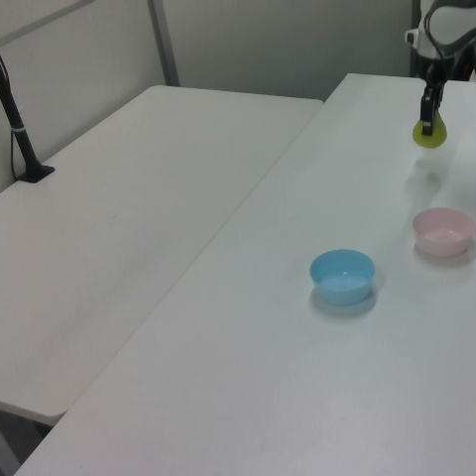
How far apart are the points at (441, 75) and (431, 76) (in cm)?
2.1
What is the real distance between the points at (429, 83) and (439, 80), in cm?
2.2
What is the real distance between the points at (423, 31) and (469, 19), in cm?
17.9
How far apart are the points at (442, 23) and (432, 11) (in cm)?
3.5
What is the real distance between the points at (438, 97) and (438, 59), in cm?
8.9
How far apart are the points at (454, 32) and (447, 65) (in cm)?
18.3
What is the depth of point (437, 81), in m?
1.290
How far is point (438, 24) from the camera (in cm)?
110.2
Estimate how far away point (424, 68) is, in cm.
128.6
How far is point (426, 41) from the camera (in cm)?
124.1
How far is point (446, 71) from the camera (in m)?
1.282
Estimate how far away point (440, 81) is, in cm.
129.1
